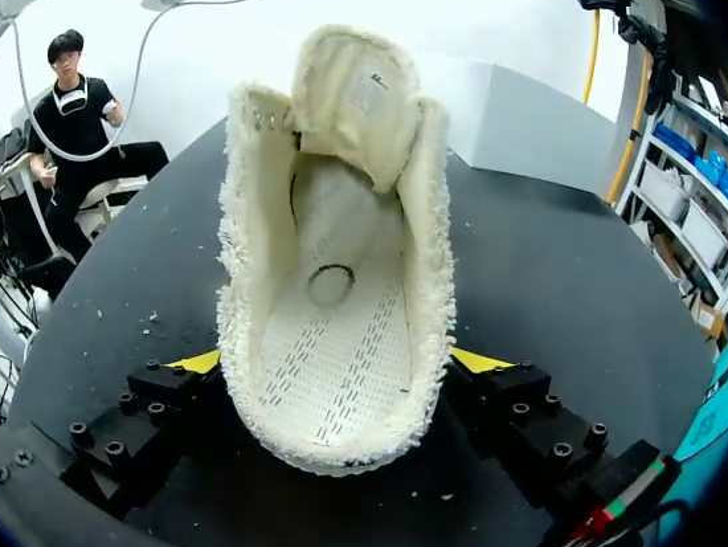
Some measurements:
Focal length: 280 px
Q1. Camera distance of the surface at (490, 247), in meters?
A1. 0.200 m

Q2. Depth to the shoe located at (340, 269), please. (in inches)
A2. 5.7 in

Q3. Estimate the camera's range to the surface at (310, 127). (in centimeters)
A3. 14.4 cm

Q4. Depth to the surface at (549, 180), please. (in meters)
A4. 0.343 m

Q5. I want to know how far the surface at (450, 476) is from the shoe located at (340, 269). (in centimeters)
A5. 11.3 cm

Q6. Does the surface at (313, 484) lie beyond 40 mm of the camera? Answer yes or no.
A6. Yes

